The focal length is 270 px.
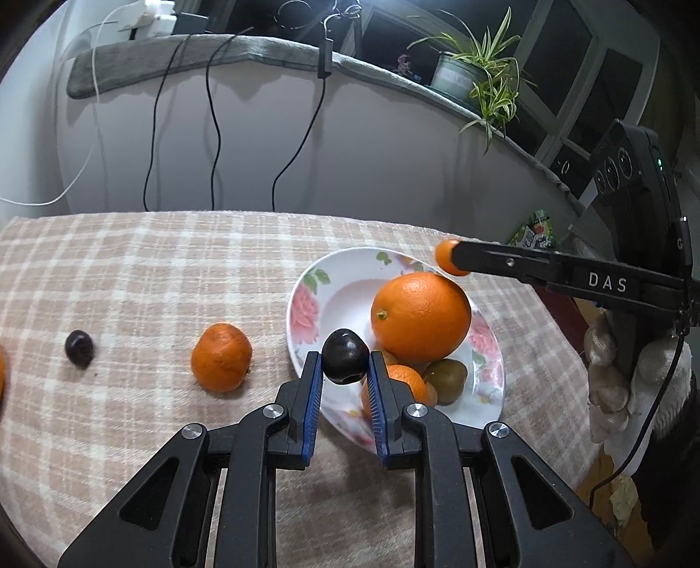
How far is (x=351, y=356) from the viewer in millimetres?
114

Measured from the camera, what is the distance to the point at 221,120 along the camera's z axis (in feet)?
1.034

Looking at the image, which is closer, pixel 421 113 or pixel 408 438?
pixel 408 438

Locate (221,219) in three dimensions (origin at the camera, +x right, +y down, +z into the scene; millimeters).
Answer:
(-125, -73, 247)

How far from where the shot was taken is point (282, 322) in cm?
19.4

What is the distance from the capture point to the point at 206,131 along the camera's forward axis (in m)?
0.319

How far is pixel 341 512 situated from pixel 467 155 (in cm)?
61.5

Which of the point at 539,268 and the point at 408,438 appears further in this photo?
the point at 539,268

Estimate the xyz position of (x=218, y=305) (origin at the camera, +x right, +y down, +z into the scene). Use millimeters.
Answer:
(-93, 11, 184)

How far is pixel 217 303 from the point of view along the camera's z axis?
18.4 centimetres

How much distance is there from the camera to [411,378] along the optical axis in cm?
13.9

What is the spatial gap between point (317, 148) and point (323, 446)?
16.72 inches

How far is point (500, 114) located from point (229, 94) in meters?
0.413

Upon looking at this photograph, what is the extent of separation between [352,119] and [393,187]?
173 millimetres

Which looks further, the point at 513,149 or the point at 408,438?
the point at 513,149

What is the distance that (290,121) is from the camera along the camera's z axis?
1.158ft

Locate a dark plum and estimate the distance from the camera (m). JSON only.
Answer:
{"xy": [345, 356], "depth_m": 0.114}

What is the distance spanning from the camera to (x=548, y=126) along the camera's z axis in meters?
1.130
